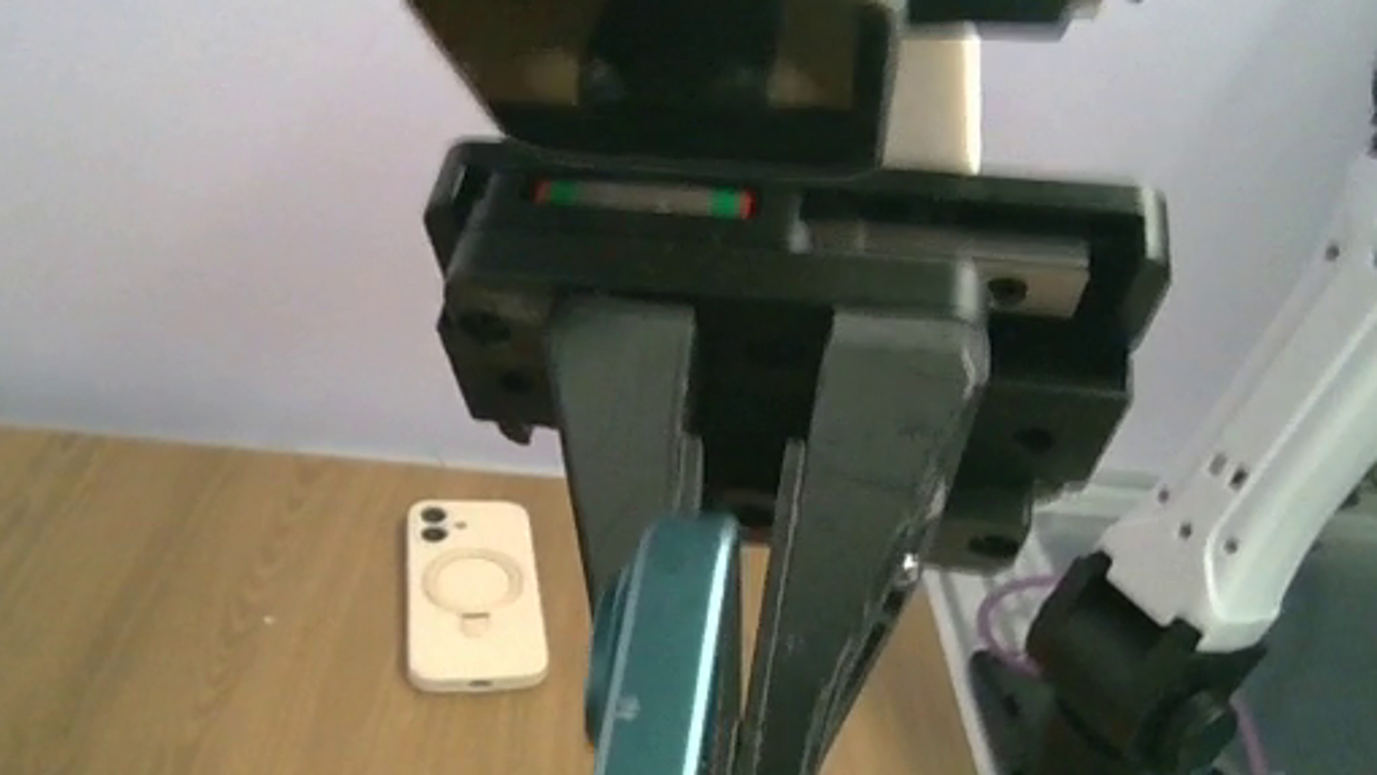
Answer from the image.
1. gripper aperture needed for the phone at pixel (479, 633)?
2.9 inches
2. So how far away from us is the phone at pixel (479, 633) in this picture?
23.1 inches
